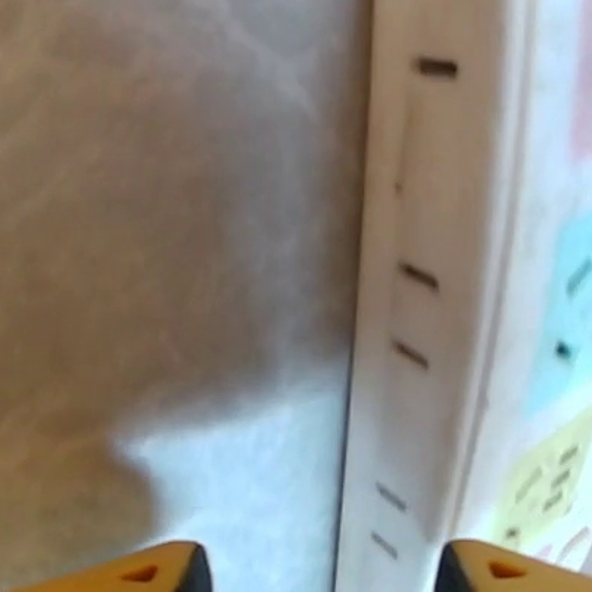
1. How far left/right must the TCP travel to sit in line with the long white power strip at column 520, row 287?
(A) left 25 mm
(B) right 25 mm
B
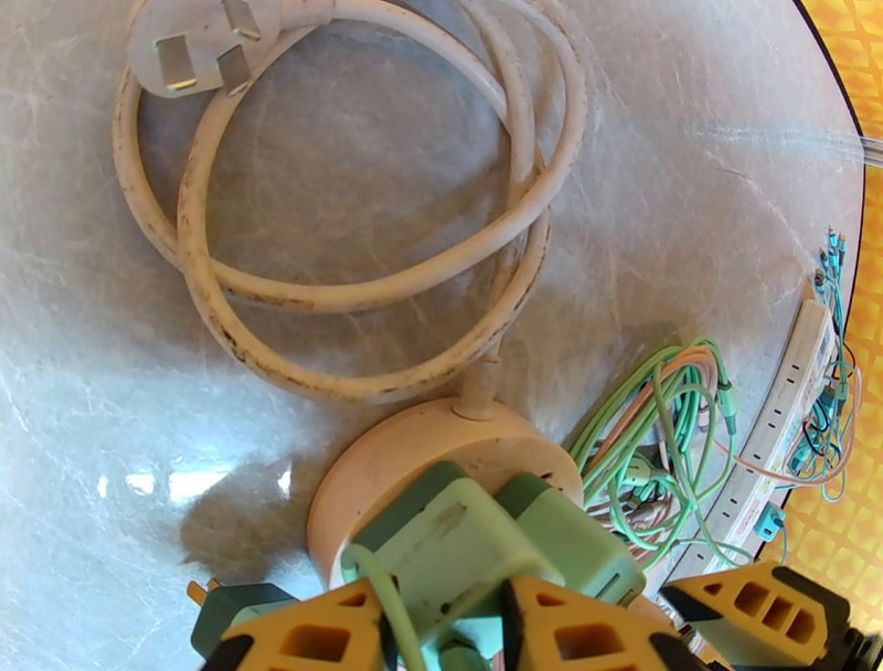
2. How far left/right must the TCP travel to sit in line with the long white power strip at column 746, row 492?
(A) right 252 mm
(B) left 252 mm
A
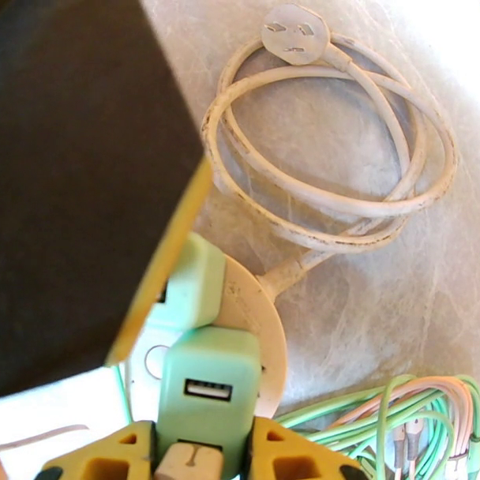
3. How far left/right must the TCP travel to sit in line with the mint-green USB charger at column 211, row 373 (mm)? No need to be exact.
Right 1 mm.
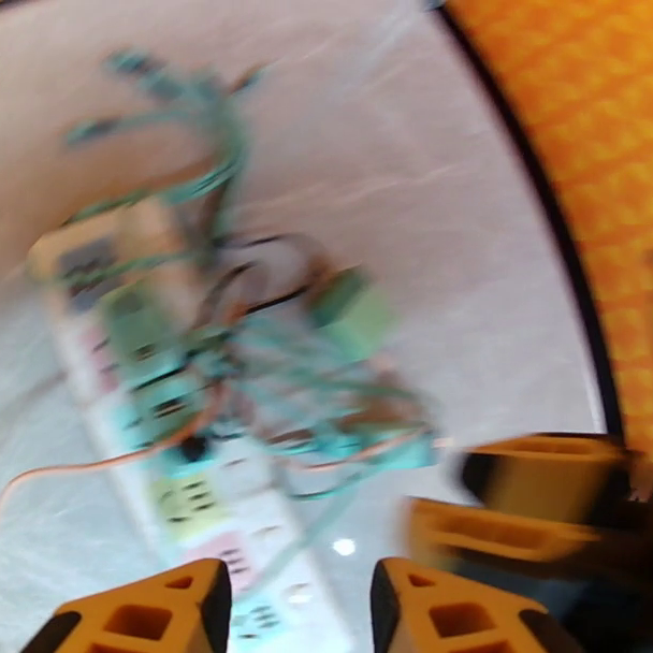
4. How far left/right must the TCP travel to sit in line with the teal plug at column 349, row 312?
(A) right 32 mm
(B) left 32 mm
A
